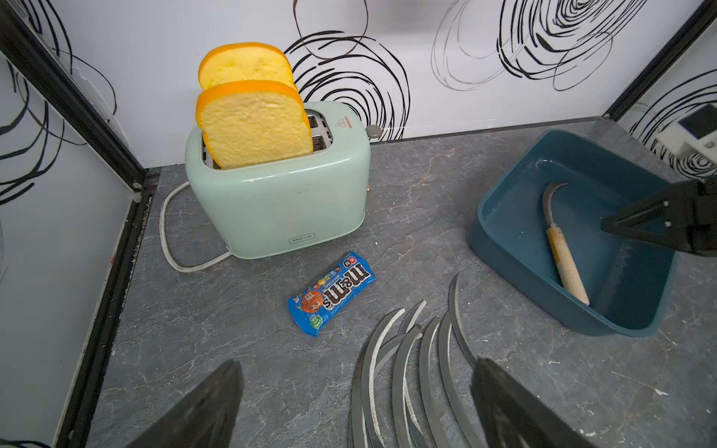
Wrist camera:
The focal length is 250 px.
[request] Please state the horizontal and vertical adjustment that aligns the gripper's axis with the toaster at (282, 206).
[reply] Left by 9 cm, down by 3 cm
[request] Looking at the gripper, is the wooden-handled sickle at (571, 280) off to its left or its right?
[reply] Right
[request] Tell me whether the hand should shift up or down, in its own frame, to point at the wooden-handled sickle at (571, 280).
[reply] Down
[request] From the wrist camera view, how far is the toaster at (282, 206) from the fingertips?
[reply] 24 cm
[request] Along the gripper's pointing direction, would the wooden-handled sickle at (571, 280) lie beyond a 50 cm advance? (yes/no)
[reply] No
